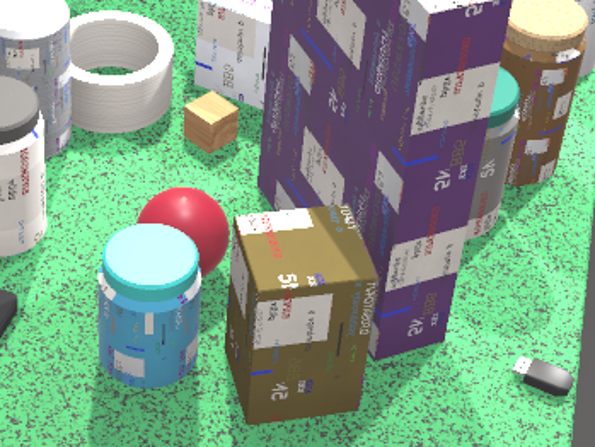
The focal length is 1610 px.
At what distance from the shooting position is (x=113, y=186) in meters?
1.21

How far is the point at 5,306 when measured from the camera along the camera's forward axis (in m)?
1.10

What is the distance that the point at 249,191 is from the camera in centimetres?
122.2

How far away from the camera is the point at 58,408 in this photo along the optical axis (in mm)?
1048

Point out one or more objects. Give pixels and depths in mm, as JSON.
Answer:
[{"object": "plug", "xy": [544, 376], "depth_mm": 1092}]

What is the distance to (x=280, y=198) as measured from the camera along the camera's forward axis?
3.901 ft

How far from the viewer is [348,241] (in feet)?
3.30

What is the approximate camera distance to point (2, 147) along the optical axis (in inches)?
42.42

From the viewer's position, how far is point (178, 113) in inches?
50.61
